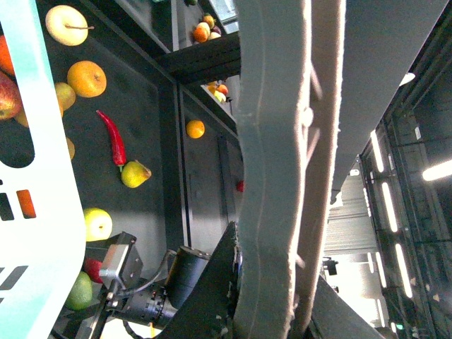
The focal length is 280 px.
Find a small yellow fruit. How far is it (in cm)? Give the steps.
Location: (134, 174)
Endpoints: (124, 184), (142, 166)
Span in the image = √((142 − 124)² + (184 − 166)²) = 25 px
Real span ≈ 6.9 cm
Depth = focal length × real span ÷ span in the image = 280 × 6.9 ÷ 25 = 77.3 cm
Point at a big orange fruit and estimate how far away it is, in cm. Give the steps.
Location: (87, 78)
Endpoints: (86, 61), (86, 97)
Span in the image = 97 − 61 = 36 px
Real span ≈ 8.1 cm
Depth = focal length × real span ÷ span in the image = 280 × 8.1 ÷ 36 = 63.0 cm
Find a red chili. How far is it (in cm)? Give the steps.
Location: (118, 148)
Endpoints: (105, 113), (123, 165)
Span in the image = √((123 − 105)² + (165 − 113)²) = 55 px
Real span ≈ 14.1 cm
Depth = focal length × real span ÷ span in the image = 280 × 14.1 ÷ 55 = 71.8 cm
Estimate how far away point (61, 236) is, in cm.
22.6
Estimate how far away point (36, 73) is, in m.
0.204
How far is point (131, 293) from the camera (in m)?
0.350
